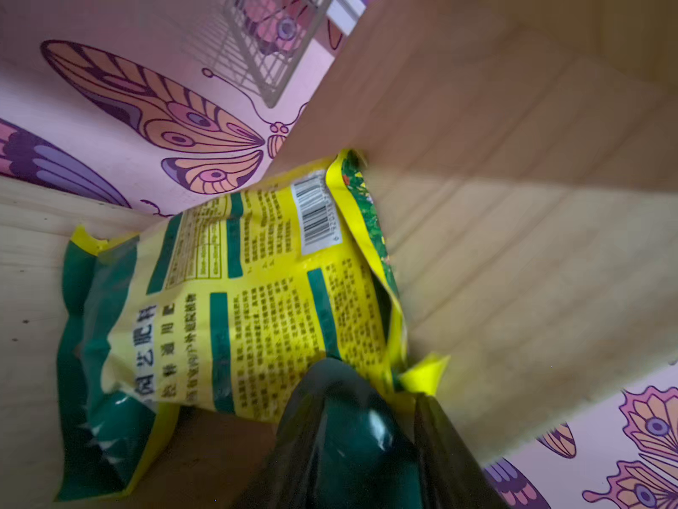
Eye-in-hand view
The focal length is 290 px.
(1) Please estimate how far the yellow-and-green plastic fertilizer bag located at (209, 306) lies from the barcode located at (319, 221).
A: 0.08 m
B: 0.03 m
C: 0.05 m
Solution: C: 0.05 m
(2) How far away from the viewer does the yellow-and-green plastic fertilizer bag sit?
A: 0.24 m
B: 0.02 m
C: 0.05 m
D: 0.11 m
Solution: D: 0.11 m
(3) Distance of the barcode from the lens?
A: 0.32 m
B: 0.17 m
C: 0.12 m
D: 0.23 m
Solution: C: 0.12 m
